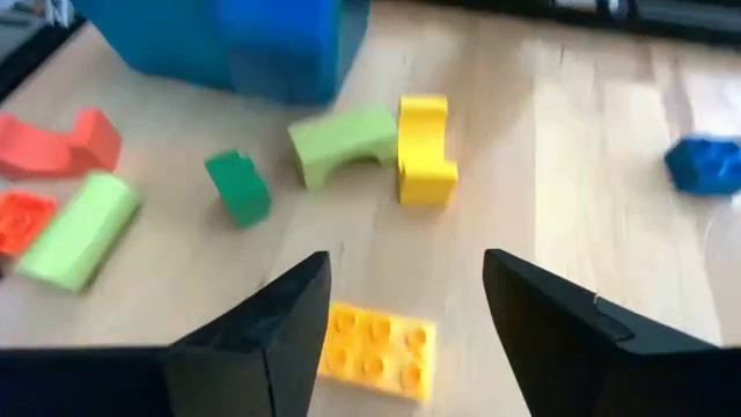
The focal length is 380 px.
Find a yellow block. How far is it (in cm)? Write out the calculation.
Position in the image: (379, 343)
Edge pixels: (372, 388), (388, 314)
Size in pixels = sqrt((388 - 372)**2 + (388 - 314)**2) = 76 px
Real size ~ 3.1 cm
Depth = focal length * real size / size in pixels = 380 * 3.1 / 76 = 15.5 cm
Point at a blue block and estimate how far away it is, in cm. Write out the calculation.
Position in the image: (703, 158)
Edge pixels: (702, 137), (702, 194)
Size in pixels = 194 - 137 = 57 px
Real size ~ 3.5 cm
Depth = focal length * real size / size in pixels = 380 * 3.5 / 57 = 23.3 cm
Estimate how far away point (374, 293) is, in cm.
19.9
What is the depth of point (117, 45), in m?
0.257
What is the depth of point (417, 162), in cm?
20.8
